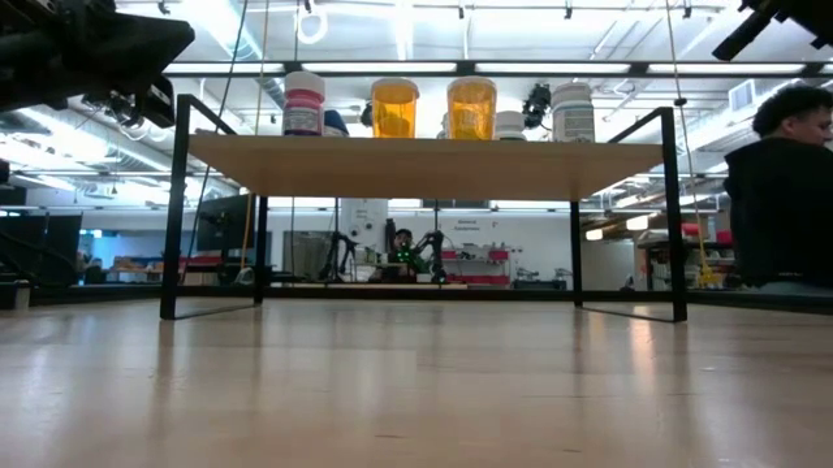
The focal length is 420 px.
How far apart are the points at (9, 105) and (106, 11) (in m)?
0.127
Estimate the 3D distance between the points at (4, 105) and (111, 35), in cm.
12.1
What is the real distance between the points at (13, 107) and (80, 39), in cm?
11.7
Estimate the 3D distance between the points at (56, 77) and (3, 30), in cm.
8.5
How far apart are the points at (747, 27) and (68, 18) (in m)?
0.641
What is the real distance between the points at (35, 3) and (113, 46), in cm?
5.0
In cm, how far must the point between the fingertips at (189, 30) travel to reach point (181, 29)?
0.8
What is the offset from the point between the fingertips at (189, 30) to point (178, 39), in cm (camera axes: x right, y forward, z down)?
-0.6, -0.5, 1.0
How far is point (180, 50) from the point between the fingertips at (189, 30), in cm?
1.9
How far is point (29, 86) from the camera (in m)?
0.356
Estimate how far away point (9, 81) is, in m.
0.347
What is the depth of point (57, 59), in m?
0.345
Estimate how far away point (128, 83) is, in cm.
37.5
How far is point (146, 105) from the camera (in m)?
0.435
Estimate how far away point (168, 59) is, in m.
0.376
